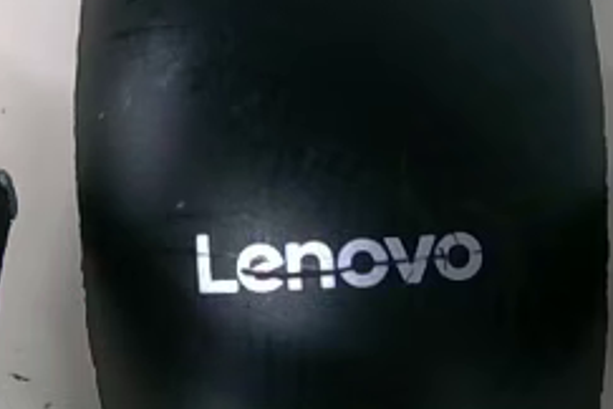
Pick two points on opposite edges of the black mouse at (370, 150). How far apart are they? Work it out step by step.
True size ≈ 5.6 cm
Edge pixels: (76, 158), (603, 144)
Size in pixels = sqrt((603 - 76)^2 + (158 - 144)^2) = 527 px
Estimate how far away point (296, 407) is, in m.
0.09
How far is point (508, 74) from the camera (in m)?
0.10
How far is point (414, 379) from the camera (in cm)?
9.1
